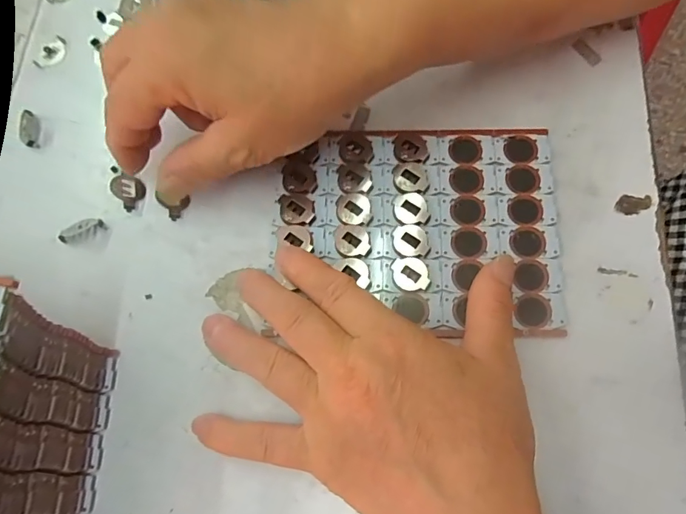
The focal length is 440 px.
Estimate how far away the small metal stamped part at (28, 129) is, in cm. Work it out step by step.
Endpoints: (30, 111), (28, 148)
Actual span ≈ 2.1 cm
Span in pixels = √((30 − 28)² + (148 − 111)²) = 37 px
Depth = focal length × actual span / span in pixels = 440 × 2.1 / 37 = 25.0 cm
